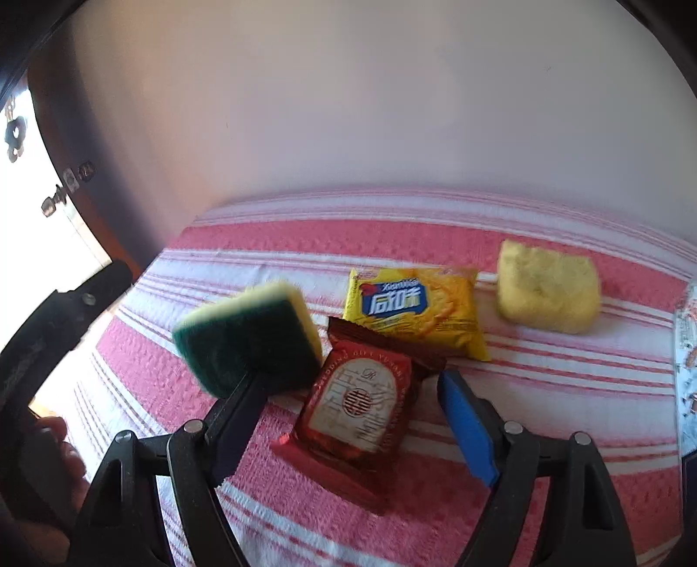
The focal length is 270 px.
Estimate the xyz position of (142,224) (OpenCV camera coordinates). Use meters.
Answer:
(-0.554, -0.213, 0.563)

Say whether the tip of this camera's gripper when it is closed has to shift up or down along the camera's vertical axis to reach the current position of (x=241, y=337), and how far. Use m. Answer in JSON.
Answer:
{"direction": "up", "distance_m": 0.022}

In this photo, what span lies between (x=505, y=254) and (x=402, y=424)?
0.408ft

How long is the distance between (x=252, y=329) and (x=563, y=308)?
162 mm

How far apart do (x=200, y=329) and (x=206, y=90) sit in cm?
34.2

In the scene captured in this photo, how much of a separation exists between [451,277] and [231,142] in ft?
1.092

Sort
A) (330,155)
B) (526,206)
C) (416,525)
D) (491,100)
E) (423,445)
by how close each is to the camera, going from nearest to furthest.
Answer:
1. (416,525)
2. (423,445)
3. (491,100)
4. (526,206)
5. (330,155)

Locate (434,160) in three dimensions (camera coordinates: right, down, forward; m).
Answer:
(0.093, -0.146, 0.238)

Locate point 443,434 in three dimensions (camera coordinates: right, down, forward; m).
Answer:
(0.048, 0.064, 0.112)

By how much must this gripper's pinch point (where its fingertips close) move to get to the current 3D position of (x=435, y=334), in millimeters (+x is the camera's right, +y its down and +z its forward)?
(46, -20, 2)

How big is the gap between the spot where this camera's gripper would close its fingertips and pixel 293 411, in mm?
40

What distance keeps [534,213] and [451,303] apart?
6.61 inches

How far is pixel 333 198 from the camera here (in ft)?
0.973

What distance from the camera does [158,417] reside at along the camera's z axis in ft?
0.504

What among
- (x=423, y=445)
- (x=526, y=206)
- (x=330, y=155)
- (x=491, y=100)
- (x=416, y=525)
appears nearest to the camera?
(x=416, y=525)

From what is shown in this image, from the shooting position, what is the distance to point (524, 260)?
0.461 ft

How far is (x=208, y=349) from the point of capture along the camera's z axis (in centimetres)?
10.8

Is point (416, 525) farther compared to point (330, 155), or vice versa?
point (330, 155)

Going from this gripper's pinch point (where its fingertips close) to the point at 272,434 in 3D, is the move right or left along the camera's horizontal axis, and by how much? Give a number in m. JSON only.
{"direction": "left", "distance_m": 0.041}

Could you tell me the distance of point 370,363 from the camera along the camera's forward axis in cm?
10.6

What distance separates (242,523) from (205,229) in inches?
14.12

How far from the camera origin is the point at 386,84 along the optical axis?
19.1 cm

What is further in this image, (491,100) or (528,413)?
(491,100)

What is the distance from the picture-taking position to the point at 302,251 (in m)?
0.238

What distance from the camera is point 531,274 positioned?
132 millimetres

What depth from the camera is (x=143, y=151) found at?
0.353 m

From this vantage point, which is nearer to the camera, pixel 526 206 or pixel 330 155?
pixel 526 206
